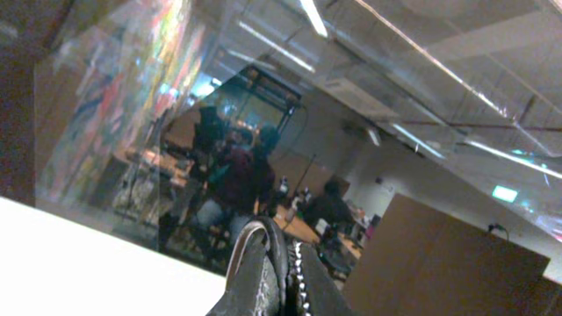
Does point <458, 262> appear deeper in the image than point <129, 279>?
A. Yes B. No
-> A.
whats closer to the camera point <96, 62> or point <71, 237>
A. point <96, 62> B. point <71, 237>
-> B.
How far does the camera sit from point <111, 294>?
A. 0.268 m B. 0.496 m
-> B.
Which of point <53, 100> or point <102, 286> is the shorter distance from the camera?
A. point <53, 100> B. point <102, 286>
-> B.
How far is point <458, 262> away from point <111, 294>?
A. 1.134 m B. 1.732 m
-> A.
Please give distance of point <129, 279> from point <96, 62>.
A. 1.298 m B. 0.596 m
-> B.
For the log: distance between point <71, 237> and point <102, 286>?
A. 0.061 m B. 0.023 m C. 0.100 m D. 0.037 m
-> C.
